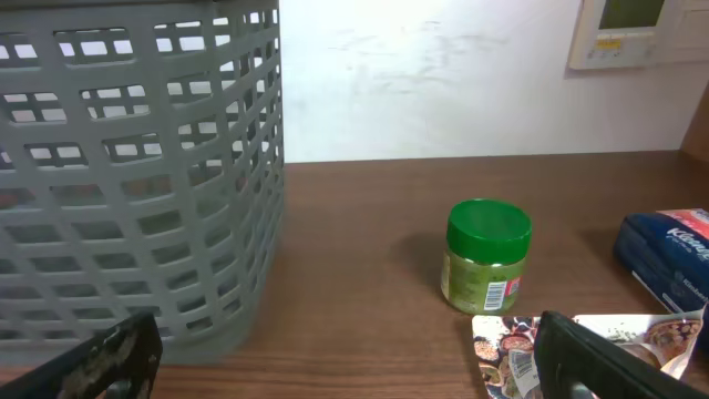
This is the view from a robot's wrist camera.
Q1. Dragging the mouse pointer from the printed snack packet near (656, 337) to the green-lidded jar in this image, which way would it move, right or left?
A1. left

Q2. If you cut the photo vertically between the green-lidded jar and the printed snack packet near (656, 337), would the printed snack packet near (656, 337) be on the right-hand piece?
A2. yes

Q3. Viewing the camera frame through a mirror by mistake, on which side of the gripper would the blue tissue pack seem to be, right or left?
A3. left

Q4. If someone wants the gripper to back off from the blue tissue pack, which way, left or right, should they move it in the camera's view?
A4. left

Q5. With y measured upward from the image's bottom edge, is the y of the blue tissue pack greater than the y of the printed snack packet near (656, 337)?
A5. yes

